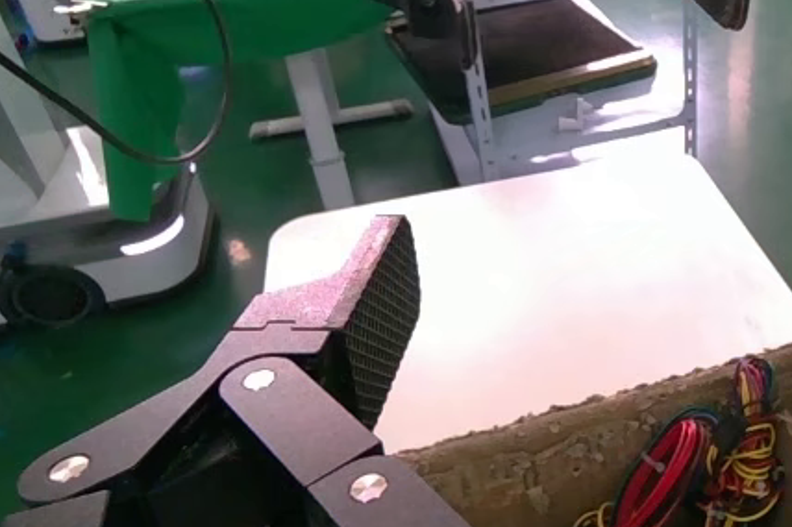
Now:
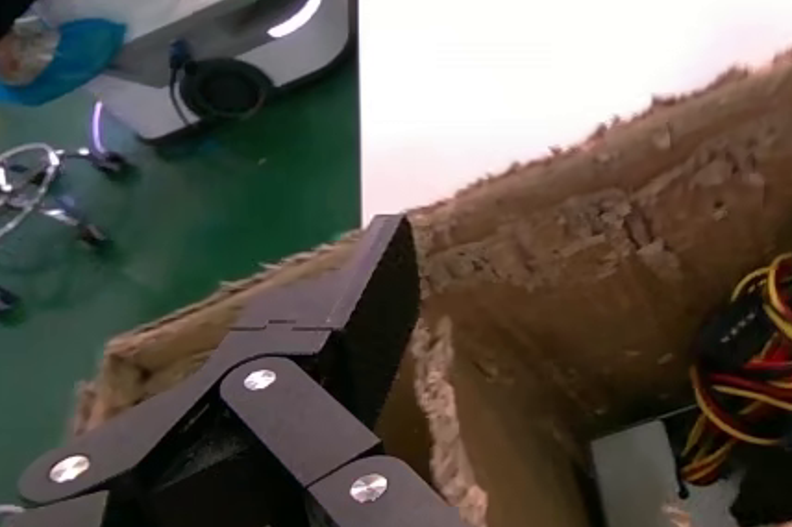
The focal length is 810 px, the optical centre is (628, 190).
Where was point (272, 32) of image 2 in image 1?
[124, 249]
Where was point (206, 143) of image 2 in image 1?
[5, 347]
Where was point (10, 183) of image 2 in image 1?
out of view
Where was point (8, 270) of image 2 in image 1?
out of view
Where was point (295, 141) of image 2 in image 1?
[108, 359]
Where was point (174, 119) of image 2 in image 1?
out of view
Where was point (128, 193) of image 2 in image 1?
out of view
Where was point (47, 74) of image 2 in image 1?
out of view
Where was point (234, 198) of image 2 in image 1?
[20, 410]
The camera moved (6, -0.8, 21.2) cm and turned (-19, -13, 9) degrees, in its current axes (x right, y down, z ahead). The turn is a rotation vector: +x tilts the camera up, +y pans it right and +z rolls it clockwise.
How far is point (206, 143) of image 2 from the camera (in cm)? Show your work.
In image 1: (5, 347)
Lens distortion: too large to triangulate
Depth ≈ 192.4 cm
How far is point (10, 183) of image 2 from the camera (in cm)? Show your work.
In image 1: out of view, so can't triangulate
Depth ≈ 190.5 cm
